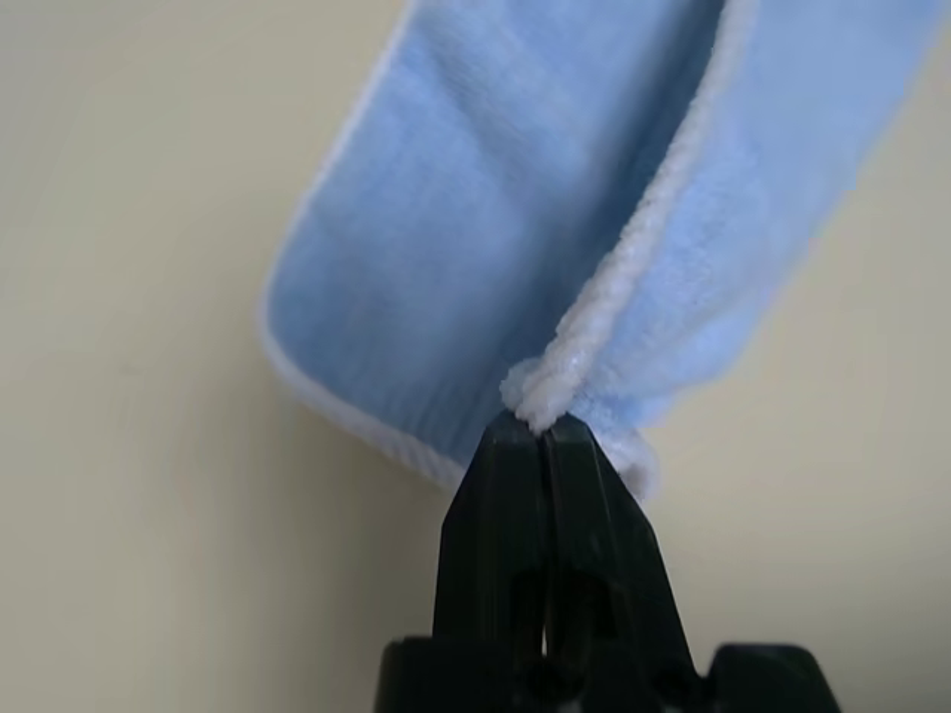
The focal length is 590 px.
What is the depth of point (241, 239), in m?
0.201
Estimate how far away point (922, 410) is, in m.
0.188
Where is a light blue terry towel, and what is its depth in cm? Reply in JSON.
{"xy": [566, 201], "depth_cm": 17.6}
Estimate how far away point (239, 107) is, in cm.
20.4
